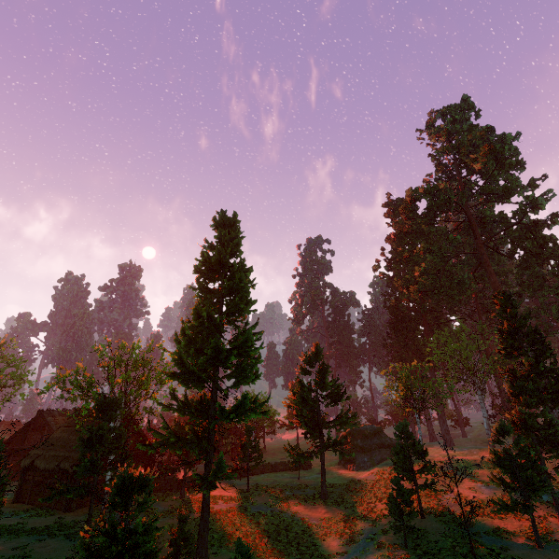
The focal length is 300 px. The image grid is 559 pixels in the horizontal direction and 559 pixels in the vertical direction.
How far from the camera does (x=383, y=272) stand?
5505 cm

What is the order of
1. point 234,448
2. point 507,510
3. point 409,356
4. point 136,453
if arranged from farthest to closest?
point 409,356, point 234,448, point 136,453, point 507,510

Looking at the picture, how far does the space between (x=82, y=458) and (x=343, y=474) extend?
1109 inches

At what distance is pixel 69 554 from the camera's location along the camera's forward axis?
17.3m

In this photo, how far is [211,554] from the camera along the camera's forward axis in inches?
757

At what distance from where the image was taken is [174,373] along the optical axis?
1966 centimetres

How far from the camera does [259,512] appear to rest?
24781 millimetres

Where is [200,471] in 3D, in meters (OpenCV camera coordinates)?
(-10.35, 25.26, 39.07)

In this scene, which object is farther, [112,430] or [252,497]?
[252,497]

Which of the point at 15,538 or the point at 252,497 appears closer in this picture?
the point at 15,538

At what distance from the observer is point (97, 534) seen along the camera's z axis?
9.49m

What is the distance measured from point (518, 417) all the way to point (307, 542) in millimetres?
17239

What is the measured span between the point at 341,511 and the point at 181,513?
14930 mm

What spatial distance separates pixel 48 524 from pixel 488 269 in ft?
169

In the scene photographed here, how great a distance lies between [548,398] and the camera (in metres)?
23.4

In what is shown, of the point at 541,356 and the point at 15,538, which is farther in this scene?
the point at 541,356

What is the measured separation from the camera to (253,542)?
67.5 feet

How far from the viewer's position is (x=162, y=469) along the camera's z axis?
92.8 feet

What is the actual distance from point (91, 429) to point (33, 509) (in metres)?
12.1

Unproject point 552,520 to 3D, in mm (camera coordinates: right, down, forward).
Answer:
(18142, 15998, 19315)

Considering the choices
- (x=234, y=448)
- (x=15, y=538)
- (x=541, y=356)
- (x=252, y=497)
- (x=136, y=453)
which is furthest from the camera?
(x=234, y=448)

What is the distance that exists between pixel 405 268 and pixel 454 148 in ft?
73.9

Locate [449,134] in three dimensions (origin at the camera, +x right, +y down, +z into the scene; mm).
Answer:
(27648, -23413, 48268)
